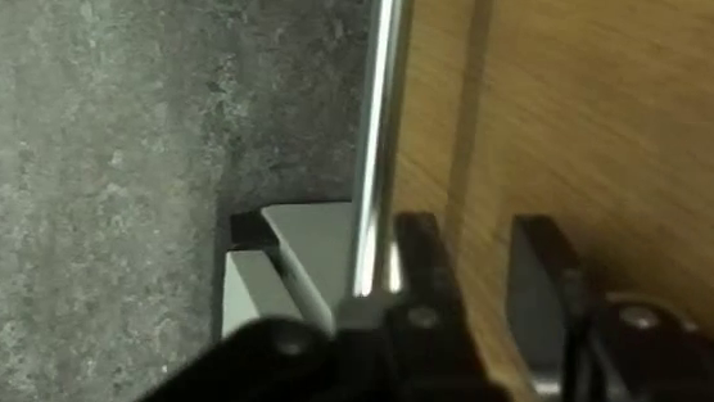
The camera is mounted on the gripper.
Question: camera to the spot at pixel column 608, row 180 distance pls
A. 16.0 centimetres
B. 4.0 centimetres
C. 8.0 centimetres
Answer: A

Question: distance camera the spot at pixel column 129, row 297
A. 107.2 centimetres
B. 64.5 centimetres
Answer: A

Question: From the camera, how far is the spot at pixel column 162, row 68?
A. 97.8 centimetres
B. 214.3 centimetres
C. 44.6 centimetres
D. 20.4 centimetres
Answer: A

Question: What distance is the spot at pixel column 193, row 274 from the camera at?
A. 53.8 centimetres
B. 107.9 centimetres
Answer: B

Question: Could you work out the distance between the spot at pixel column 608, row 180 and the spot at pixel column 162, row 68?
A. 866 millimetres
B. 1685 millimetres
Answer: A

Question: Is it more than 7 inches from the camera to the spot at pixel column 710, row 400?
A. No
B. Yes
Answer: A

